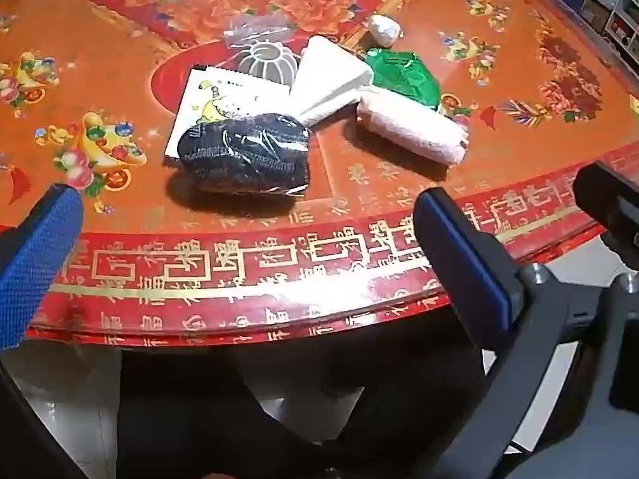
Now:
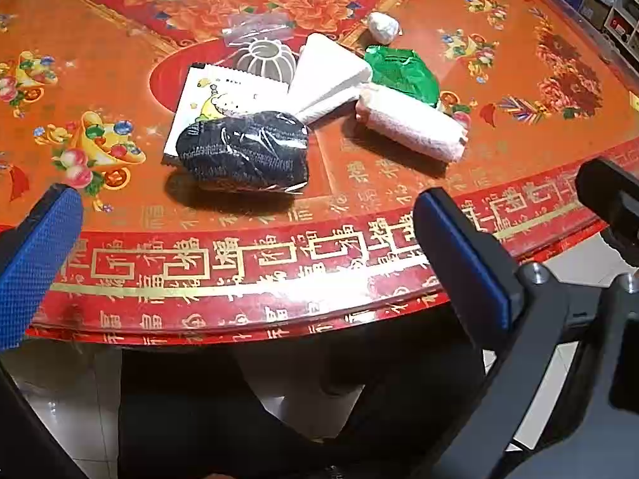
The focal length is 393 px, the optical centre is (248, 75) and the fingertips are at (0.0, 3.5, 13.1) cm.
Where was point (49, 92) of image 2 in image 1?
[50, 93]
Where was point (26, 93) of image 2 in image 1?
[27, 94]
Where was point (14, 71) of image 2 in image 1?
[15, 72]
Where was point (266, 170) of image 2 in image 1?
[268, 172]
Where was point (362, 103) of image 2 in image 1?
[363, 106]
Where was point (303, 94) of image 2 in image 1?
[304, 96]
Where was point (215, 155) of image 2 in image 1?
[216, 157]
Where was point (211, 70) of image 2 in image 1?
[212, 72]
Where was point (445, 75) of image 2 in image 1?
[446, 78]
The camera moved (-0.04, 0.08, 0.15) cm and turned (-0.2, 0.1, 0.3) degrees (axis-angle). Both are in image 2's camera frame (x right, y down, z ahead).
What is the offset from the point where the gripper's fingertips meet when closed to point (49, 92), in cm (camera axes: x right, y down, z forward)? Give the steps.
Same point in image 1: (50, 93)
Lens distortion: too large to triangulate
Depth by eye ≈ 28.0 cm
Right of the camera ≈ -15.6 cm
Down from the camera ≈ 1.4 cm
From the fingertips = (right, down, depth) − fingertips = (-15.6, 1.4, 28.0) − (0.0, 3.5, 13.1) = (-15.6, -2.1, 14.9) cm
If I closed now, would that point be between the fingertips? no
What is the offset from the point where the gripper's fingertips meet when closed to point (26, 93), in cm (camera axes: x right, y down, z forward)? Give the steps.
Same point in image 1: (27, 94)
Lens distortion: too large to triangulate
Depth by eye ≈ 27.8 cm
Right of the camera ≈ -17.7 cm
Down from the camera ≈ 1.4 cm
From the fingertips = (right, down, depth) − fingertips = (-17.7, 1.4, 27.8) − (0.0, 3.5, 13.1) = (-17.7, -2.1, 14.7) cm
If I closed now, would that point be between the fingertips? no
